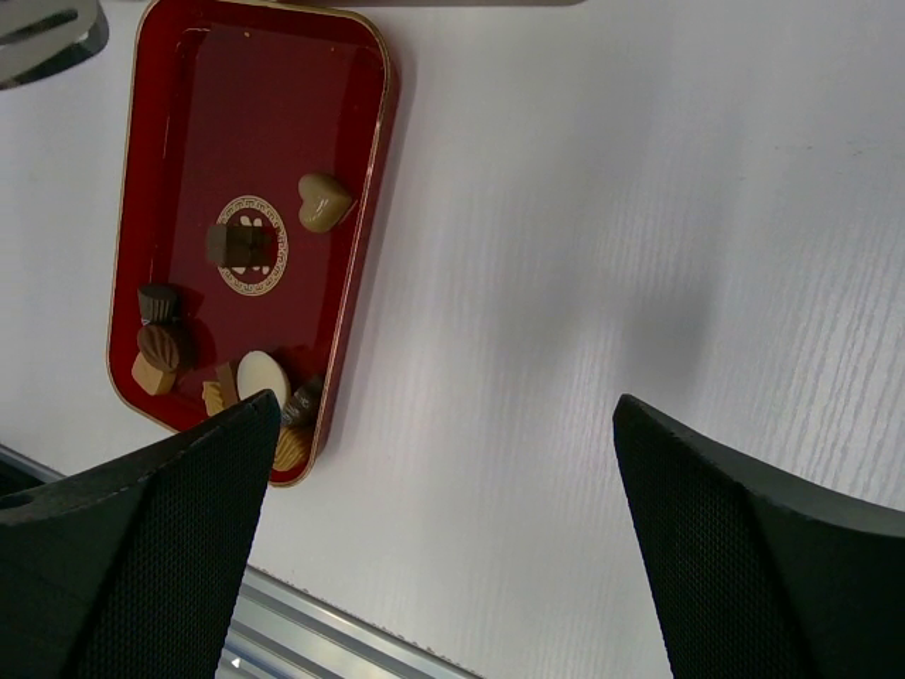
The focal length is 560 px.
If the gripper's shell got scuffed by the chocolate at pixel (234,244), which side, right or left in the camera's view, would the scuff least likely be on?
right

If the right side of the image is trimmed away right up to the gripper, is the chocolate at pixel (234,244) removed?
no

